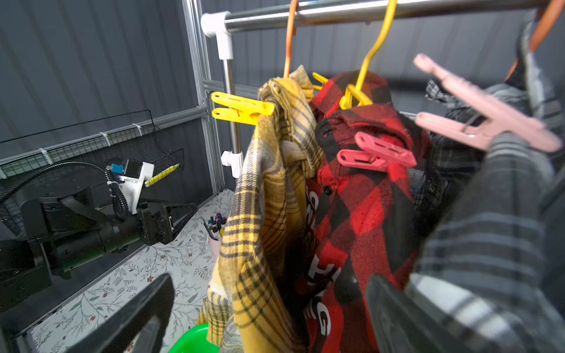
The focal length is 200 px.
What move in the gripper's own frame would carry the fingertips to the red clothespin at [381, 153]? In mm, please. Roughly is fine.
right: 75 mm; up: 37 mm; forward: 70 mm
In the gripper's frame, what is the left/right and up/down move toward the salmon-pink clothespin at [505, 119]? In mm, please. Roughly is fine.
right: 126 mm; up: 64 mm
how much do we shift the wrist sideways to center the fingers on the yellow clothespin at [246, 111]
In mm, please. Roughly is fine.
left: 27 mm
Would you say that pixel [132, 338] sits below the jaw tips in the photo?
yes
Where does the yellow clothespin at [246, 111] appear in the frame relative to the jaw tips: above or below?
above
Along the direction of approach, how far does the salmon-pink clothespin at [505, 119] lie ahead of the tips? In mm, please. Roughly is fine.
48 mm
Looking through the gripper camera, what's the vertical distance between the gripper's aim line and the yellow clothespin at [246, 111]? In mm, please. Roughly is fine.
up: 54 mm
